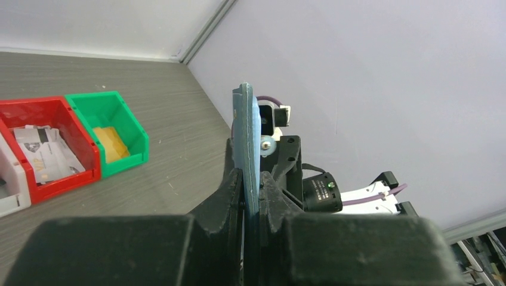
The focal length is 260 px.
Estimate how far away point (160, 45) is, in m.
0.898
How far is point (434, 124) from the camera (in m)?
0.696
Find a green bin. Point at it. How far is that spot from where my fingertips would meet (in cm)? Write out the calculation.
Where the fingertips would meet: pixel (248, 175), depth ≈ 14.9 cm
Green bin: pixel (102, 111), depth ≈ 61.9 cm
Forward = object depth − fingertip depth = 61.9 − 14.9 = 47.0 cm
Right of the fingertips ≈ -36.0 cm
Down from the fingertips ≈ -9.8 cm
Distance = √(forward² + right² + down²) = √(47.0² + (-36.0)² + (-9.8)²) = 60.0 cm
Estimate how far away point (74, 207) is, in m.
0.487
